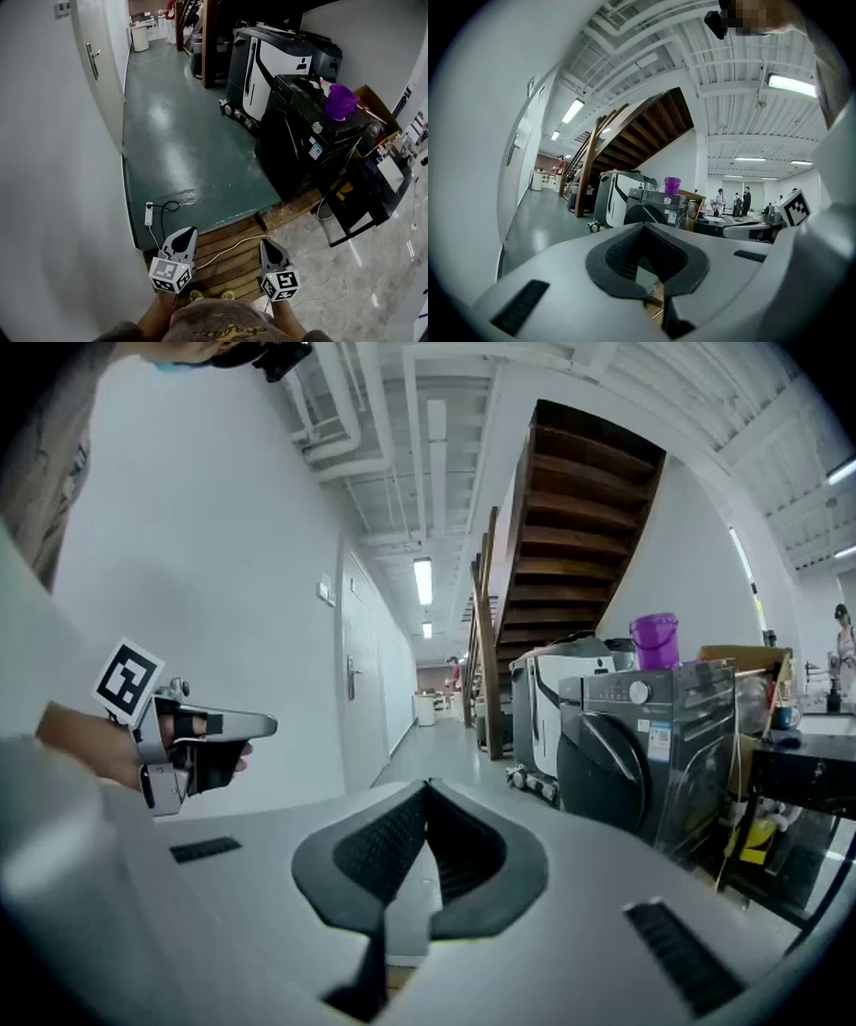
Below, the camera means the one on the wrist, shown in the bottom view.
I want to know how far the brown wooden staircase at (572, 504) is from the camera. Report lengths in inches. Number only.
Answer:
43.5
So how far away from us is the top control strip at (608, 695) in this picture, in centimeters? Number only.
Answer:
59.3
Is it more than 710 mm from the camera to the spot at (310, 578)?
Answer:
Yes
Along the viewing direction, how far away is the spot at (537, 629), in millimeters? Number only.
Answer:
2212
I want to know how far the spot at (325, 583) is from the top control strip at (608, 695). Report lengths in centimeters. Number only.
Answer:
157.5
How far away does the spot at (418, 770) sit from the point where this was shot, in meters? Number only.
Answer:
2.171
